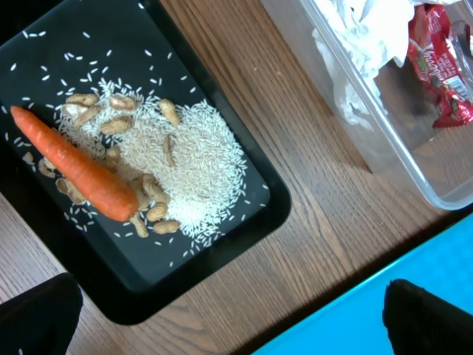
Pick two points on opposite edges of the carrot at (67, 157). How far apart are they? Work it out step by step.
Actual size ≈ 13.6 cm
Edge pixels: (11, 107), (131, 214)
Apparent size = sqrt((131 - 11)^2 + (214 - 107)^2) = 161 px
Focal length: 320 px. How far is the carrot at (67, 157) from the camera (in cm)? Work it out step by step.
Distance = focal length * actual size / apparent size = 320 * 13.6 / 161 = 27.0 cm
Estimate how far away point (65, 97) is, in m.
0.279
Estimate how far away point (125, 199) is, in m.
0.265
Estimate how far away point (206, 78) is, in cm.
27.4
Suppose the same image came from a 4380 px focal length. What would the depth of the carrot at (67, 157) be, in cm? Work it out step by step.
Distance = focal length * actual size / apparent size = 4380 * 13.6 / 161 = 370.0 cm
